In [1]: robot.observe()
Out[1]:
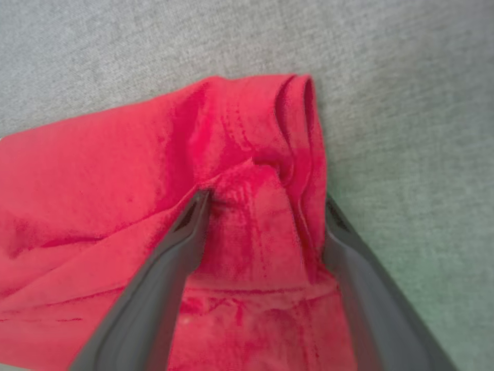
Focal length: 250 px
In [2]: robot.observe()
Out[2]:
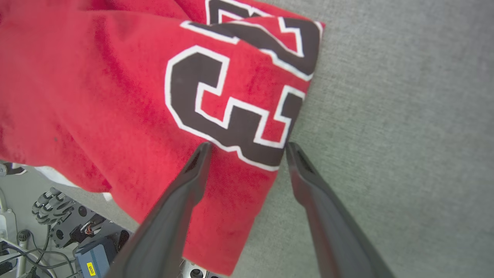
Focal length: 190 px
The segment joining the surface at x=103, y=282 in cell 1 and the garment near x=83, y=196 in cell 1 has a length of 1.6 in.
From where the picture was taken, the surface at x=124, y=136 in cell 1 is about 4.0 in away.
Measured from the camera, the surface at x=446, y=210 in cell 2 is 4.1 in away.
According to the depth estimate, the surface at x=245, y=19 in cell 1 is 3.4 in from the camera.
